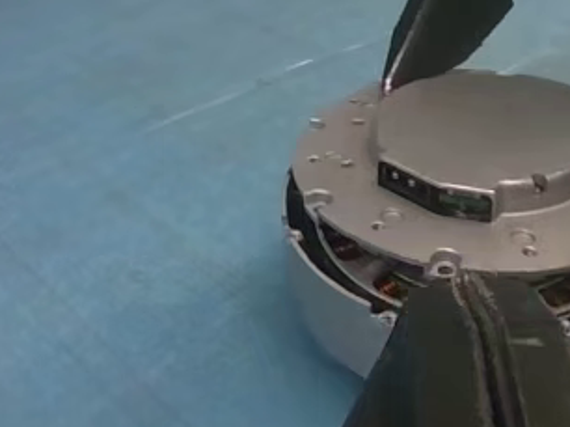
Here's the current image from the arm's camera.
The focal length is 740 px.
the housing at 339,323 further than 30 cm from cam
Nope
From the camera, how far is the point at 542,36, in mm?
320 mm
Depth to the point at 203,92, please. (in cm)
30 cm
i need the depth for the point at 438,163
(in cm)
15 cm
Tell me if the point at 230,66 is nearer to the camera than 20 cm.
Nope
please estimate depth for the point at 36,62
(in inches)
13 in
